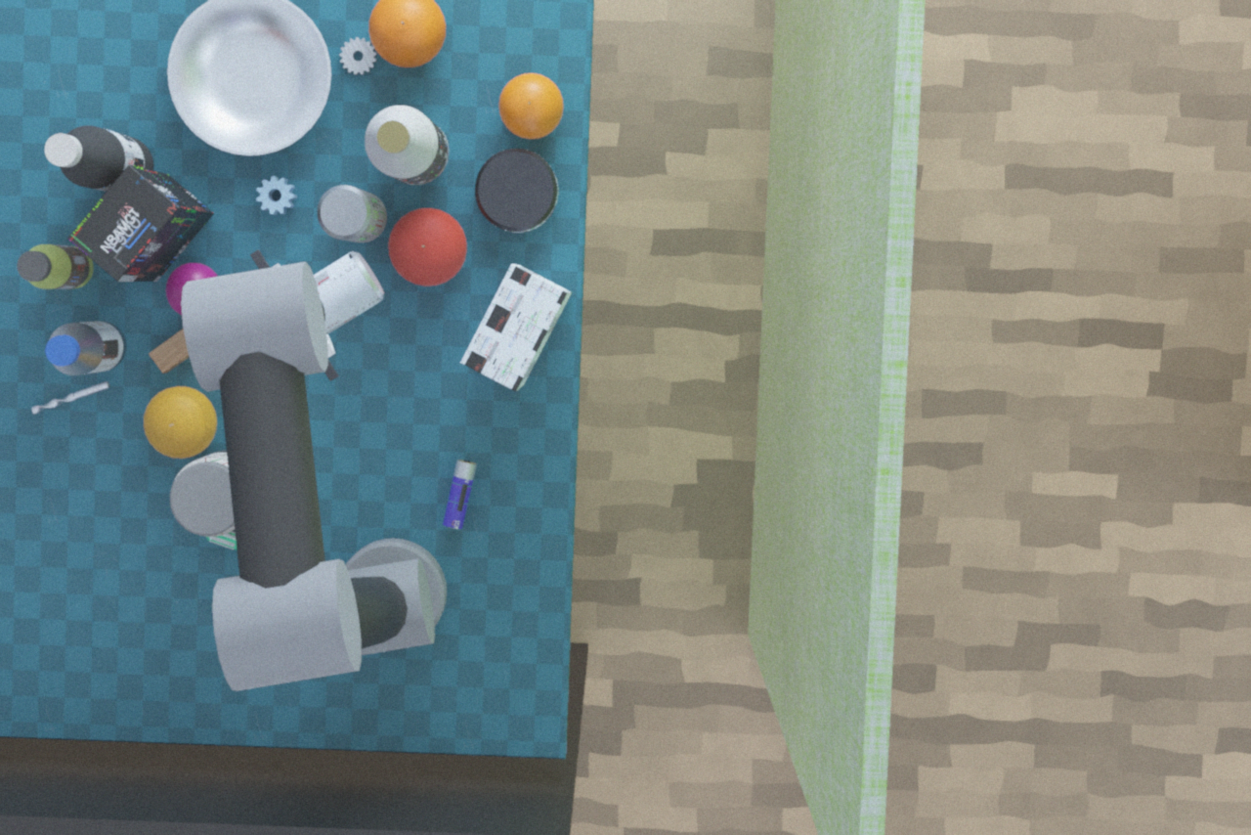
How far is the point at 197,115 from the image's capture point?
2006mm

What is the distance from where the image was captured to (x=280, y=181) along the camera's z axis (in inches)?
79.24

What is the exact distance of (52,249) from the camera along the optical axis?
1.93 meters

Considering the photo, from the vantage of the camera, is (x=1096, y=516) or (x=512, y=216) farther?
(x=1096, y=516)

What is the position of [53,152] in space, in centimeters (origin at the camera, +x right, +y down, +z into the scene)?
(-52.8, -24.5, 180.0)

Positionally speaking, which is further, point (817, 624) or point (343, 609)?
point (817, 624)

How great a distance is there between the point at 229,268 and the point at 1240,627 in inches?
65.62

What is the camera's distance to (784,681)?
7.488 ft

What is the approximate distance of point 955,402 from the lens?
2896mm

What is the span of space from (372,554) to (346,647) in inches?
22.91

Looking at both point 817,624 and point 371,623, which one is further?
point 817,624

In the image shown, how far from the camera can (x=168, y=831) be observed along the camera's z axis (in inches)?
74.47

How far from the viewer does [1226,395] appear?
2896 millimetres

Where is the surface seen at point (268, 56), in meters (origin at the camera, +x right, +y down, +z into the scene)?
(-0.370, -0.374, 2.019)

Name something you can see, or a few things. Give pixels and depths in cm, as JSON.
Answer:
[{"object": "box", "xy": [516, 327], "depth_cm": 188.8}]

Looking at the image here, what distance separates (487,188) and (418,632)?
0.46 m

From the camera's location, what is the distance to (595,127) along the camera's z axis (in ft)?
9.41

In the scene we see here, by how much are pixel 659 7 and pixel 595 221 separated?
1.069ft
